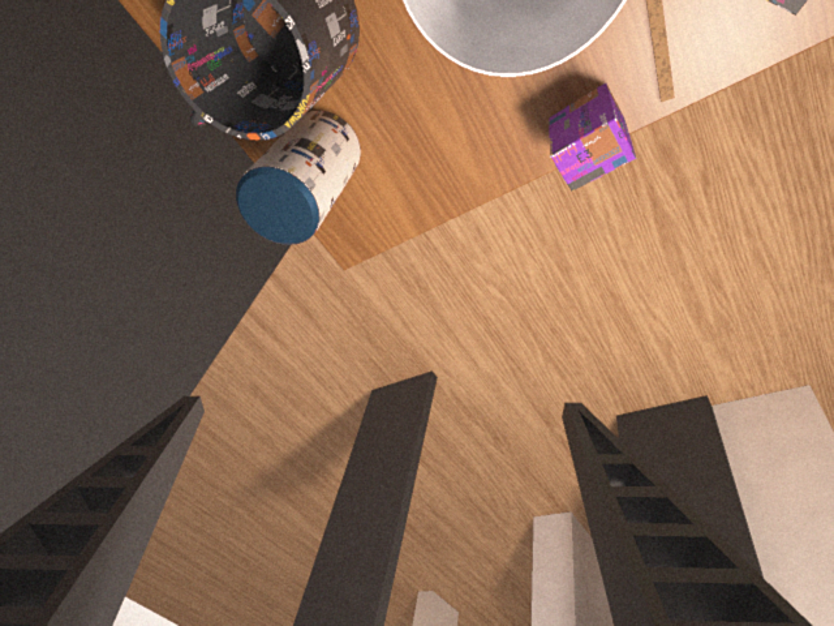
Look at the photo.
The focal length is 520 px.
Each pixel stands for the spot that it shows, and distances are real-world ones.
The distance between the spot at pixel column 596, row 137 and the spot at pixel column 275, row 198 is 23.1 centimeters.
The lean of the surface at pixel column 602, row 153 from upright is 90 deg.
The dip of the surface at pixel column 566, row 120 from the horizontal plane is 90 deg.
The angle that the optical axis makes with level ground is 48 deg.
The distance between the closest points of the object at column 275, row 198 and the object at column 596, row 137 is 16.7 centimeters.
